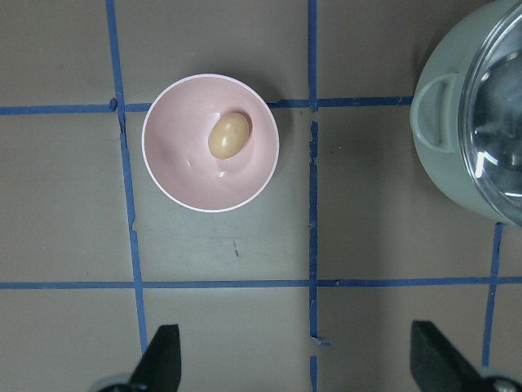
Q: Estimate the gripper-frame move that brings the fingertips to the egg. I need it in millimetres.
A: left: 49, up: 104, forward: 285
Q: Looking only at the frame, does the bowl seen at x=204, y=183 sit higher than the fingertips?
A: yes
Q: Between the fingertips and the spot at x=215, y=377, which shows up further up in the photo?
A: the fingertips
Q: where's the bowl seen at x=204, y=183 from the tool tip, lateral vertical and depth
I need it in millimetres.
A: left: 85, up: 42, forward: 309
